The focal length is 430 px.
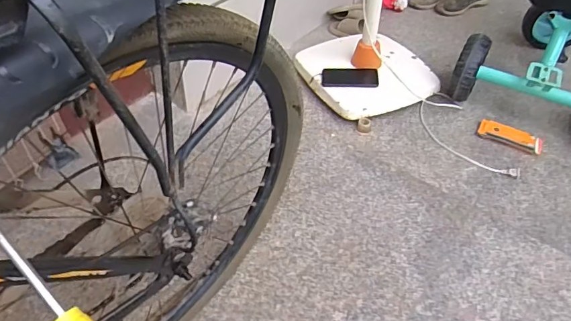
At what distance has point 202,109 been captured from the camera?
1254 millimetres

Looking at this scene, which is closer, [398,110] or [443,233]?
[443,233]

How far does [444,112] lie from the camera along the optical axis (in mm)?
1234

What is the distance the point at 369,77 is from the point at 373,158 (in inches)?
10.39

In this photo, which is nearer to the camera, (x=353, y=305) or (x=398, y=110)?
(x=353, y=305)

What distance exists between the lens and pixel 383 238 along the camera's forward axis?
0.96 metres

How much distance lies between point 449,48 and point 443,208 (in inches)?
26.25

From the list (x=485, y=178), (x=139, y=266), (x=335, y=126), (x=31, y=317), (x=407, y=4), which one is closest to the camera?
(x=139, y=266)

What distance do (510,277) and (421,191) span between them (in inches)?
10.40

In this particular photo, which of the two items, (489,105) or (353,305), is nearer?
(353,305)

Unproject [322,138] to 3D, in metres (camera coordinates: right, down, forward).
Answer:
(0.100, -0.061, 1.169)

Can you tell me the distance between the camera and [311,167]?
3.595ft

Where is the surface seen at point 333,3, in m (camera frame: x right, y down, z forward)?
(0.186, -0.609, 1.665)

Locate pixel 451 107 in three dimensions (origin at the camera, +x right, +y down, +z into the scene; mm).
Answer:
(480, -154, 1240)

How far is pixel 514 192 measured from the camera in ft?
3.41

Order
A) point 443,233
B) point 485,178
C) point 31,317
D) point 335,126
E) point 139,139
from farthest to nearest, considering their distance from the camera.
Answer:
point 335,126 → point 485,178 → point 443,233 → point 31,317 → point 139,139

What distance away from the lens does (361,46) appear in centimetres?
125.0

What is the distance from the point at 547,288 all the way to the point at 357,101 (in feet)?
2.04

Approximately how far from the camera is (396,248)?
3.090 ft

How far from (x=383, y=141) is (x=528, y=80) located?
39.8 centimetres

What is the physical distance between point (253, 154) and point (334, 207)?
0.858ft

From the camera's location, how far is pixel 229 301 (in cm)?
85.5

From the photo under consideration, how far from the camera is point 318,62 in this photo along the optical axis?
128.9 cm
